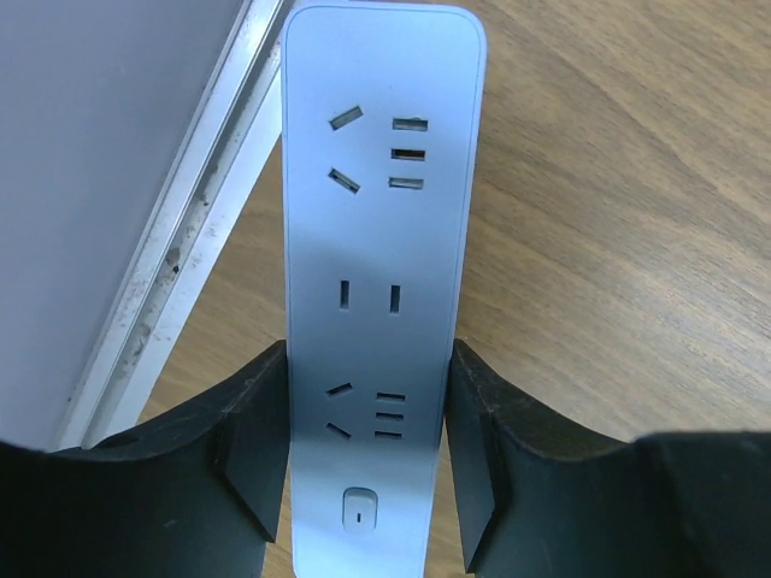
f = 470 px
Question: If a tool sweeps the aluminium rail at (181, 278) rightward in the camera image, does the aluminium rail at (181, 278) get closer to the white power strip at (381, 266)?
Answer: Yes

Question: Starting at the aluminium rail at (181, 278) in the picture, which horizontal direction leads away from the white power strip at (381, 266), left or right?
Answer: Left

